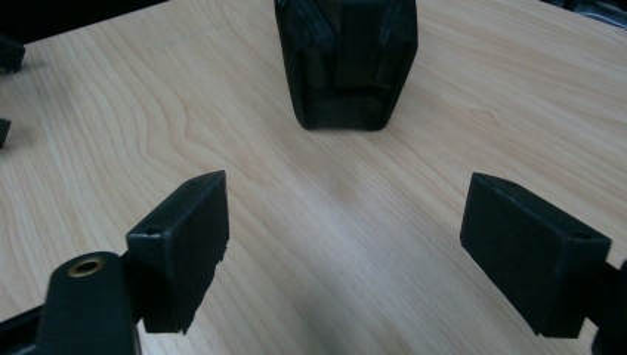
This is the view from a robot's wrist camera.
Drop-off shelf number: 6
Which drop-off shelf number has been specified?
The specified drop-off shelf number is 6.
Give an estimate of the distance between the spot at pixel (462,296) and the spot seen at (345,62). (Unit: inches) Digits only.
4.8
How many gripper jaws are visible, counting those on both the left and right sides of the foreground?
There are two gripper jaws visible.
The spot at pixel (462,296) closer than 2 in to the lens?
no
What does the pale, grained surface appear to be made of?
It appears to be made of wood or a wood-effect laminate.
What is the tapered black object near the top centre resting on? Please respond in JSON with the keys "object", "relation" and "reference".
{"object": "tapered black object", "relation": "on", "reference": "table"}
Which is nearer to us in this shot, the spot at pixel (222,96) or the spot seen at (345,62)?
spot seen at (345,62)
